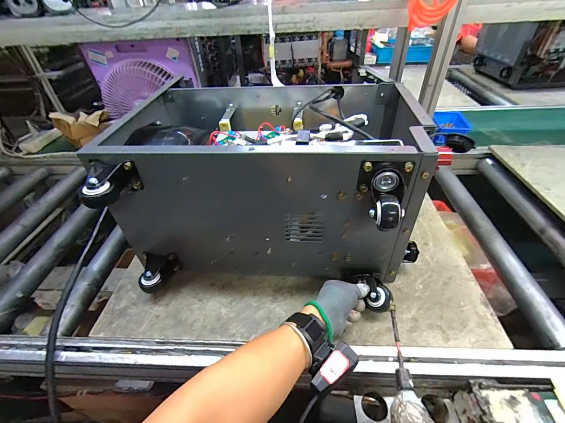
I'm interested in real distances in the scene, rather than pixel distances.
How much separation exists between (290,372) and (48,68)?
1.650 m

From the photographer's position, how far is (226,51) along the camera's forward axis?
1.395 meters

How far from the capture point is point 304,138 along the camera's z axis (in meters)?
0.446

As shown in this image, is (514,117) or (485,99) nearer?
(514,117)

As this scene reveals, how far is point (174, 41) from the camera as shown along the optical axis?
79.7 centimetres

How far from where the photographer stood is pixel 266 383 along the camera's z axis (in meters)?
0.288

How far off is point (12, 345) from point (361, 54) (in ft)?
4.912

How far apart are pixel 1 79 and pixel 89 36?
3.610ft

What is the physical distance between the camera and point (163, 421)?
23.0cm

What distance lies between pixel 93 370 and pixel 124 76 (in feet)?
2.538

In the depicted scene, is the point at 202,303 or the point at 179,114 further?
the point at 179,114

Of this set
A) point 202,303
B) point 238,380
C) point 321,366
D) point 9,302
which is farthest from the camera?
point 9,302

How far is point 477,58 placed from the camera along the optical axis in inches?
58.02

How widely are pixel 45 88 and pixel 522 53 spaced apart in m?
2.024

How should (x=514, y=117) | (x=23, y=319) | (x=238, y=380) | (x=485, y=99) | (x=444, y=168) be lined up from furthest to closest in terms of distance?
(x=485, y=99) > (x=514, y=117) > (x=23, y=319) > (x=444, y=168) > (x=238, y=380)

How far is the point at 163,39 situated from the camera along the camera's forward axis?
79.2 cm

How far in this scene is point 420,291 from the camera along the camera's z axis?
0.521 meters

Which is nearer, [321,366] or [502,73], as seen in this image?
[321,366]

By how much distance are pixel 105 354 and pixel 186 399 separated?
0.313 metres

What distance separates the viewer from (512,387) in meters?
0.383

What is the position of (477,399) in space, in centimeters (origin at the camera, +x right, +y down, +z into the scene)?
(26.2, 25.3, 37.6)

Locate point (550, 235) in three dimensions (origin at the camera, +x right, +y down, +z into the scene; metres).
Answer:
(0.624, 0.055, 0.651)

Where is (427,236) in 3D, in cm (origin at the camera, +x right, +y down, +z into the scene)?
(32.4, 5.6, 62.6)
